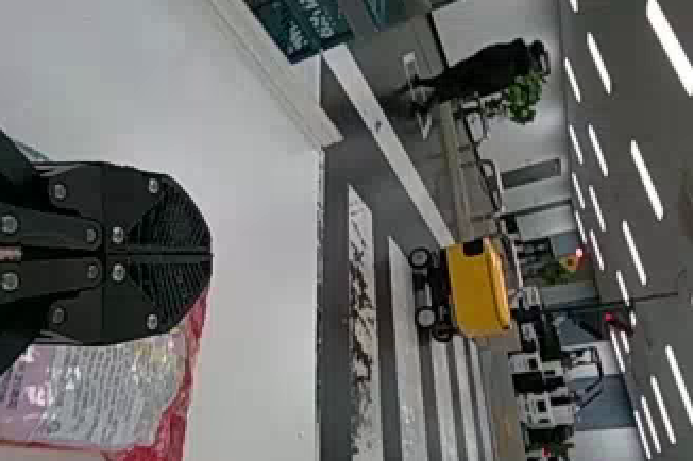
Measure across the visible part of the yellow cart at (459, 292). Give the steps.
True size ≈ 74.9 cm
Endpoints: (454, 246), (465, 337)
Size in the image = sqrt((465 - 454)^2 + (337 - 246)^2) = 92 px
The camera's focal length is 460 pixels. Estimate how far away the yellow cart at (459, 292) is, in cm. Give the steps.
Depth = focal length * true size / size in the image = 460 * 74.9 / 92 = 374.5 cm
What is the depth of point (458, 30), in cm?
972.5
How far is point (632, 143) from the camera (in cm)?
659.7
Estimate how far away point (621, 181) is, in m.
7.800
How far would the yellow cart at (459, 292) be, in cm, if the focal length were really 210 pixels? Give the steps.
Depth = focal length * true size / size in the image = 210 * 74.9 / 92 = 171.0 cm
